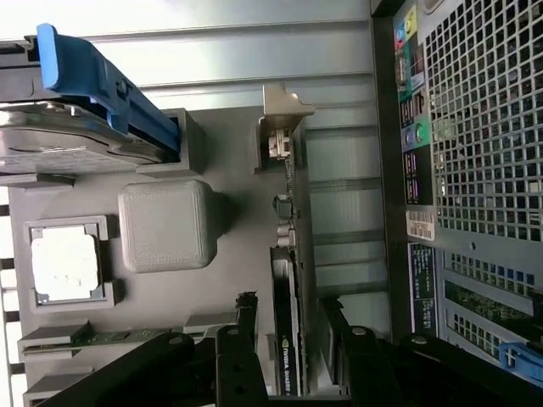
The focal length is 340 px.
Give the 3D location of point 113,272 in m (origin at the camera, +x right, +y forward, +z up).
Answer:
(-0.114, 0.241, -0.047)

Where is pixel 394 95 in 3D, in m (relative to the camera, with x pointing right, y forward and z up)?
(0.087, 0.232, 0.078)

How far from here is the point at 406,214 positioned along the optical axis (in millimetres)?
235

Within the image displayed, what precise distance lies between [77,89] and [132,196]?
3.3 centimetres

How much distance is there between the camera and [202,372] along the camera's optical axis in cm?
9.6

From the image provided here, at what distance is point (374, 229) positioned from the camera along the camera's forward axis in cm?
25.0

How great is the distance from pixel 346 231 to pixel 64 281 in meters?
0.20

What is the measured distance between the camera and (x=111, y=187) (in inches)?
9.46

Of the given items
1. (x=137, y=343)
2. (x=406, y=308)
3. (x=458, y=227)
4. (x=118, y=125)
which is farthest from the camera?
(x=406, y=308)

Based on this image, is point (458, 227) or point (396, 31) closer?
point (458, 227)

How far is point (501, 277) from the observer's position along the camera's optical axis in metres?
0.15

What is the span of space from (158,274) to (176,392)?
6.36 inches

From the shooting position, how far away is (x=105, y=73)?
10.2 cm

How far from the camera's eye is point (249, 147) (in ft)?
0.80

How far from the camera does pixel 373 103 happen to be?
24.8cm

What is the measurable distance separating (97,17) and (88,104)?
0.630ft

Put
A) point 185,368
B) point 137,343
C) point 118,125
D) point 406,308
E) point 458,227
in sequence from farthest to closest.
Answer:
point 406,308 → point 137,343 → point 458,227 → point 118,125 → point 185,368

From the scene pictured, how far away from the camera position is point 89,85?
0.09 metres

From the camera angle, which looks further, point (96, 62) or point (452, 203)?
point (452, 203)

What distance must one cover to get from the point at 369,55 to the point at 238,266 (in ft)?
0.60

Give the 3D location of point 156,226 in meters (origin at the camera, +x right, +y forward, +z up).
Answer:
(-0.036, 0.104, -0.006)

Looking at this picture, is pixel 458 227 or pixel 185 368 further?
pixel 458 227

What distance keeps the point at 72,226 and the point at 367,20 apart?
259 millimetres
